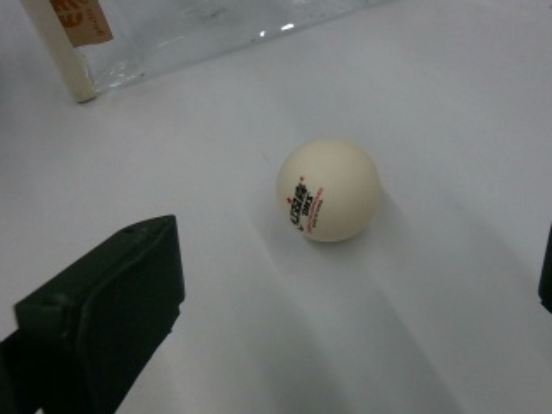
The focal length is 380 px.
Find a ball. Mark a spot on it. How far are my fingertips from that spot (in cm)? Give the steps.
Where the fingertips would meet: at (358, 228), depth ≈ 11.2 cm
Ball: at (328, 188), depth ≈ 12.7 cm
Forward = object depth - fingertip depth = 12.7 - 11.2 = 1.5 cm
Right of the fingertips ≈ -0.9 cm
Down from the fingertips ≈ -1.3 cm
Total distance = √(forward² + right² + down²) = √(1.5² + (-0.9)² + (-1.3)²) = 2.2 cm
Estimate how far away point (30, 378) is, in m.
0.055
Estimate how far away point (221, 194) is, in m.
0.166
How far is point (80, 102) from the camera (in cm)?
19.0
